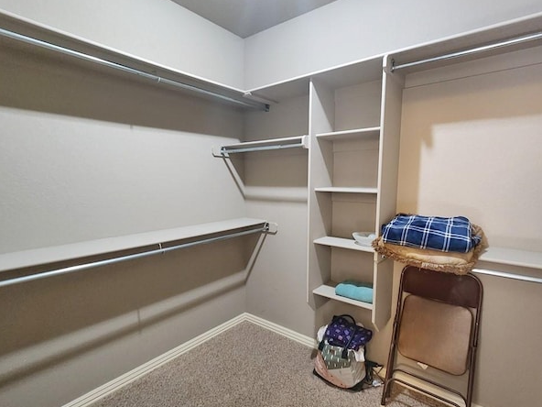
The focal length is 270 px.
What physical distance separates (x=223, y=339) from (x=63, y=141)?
1917mm

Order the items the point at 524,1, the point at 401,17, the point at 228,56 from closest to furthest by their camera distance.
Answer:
1. the point at 524,1
2. the point at 401,17
3. the point at 228,56

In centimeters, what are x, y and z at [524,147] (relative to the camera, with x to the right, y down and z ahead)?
(132, -29, 145)

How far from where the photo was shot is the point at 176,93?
82.3 inches

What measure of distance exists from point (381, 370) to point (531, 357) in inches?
34.1

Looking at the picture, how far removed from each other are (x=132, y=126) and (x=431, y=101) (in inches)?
75.6

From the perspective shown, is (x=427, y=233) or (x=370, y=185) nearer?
(x=427, y=233)

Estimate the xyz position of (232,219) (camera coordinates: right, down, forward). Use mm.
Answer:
(-364, 151, 2570)

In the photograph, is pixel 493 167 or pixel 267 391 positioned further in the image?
pixel 267 391

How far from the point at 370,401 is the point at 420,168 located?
4.96 feet

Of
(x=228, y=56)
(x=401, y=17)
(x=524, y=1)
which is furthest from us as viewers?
(x=228, y=56)

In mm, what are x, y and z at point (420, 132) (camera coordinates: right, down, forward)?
(935, -442, 1729)

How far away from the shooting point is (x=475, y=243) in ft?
4.56

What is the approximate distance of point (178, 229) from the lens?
6.83 ft

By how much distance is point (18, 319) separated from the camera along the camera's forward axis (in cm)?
144

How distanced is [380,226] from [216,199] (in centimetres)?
140

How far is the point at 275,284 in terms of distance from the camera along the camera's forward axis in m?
2.53

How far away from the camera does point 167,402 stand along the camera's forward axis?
1.72m

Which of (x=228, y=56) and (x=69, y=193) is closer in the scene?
(x=69, y=193)

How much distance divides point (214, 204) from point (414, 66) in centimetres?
174

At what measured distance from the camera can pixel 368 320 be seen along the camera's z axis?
6.67 feet

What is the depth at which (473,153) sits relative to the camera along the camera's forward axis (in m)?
1.57

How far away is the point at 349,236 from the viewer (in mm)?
2043
